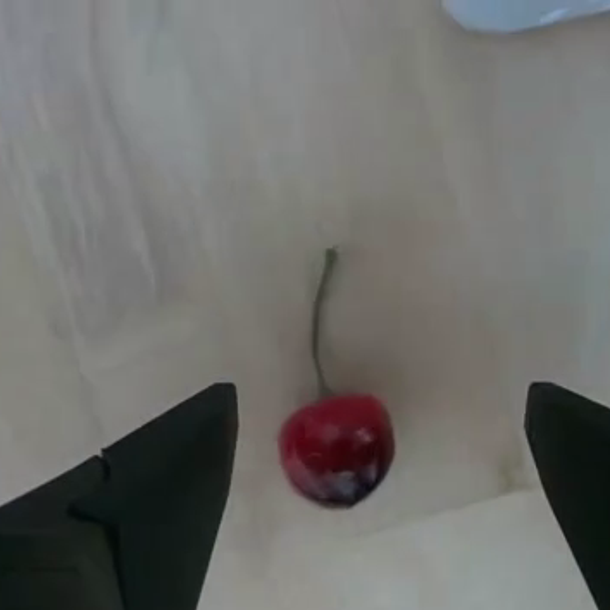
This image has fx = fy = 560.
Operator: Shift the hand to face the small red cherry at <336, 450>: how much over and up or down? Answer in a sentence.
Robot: 1.0 cm left and 1.0 cm down should do it.
